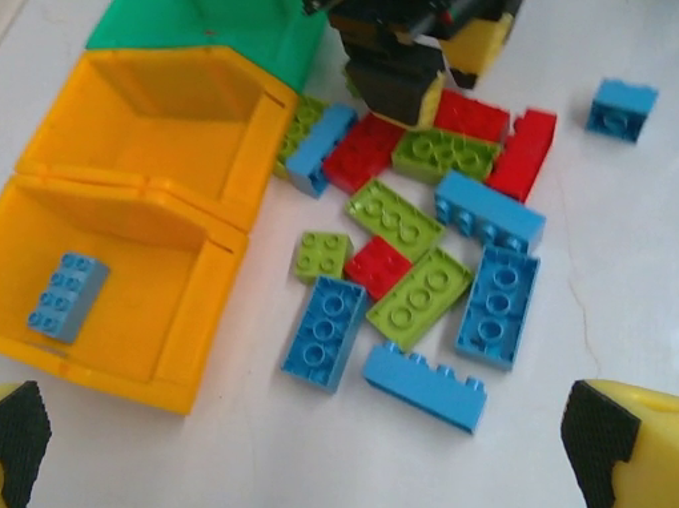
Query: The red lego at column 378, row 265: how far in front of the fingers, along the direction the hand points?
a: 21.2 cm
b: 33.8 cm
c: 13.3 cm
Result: a
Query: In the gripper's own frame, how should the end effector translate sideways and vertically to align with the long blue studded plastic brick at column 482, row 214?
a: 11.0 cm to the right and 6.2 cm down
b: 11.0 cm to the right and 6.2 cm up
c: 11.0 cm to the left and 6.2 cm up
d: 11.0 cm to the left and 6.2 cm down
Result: a
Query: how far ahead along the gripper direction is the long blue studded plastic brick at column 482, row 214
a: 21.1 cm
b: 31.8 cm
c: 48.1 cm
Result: a
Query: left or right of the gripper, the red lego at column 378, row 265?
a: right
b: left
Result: a
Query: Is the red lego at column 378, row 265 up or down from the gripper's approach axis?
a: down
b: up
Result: a
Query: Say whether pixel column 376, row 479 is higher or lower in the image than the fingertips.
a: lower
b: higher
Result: a
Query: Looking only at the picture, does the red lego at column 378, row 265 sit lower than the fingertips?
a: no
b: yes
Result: a
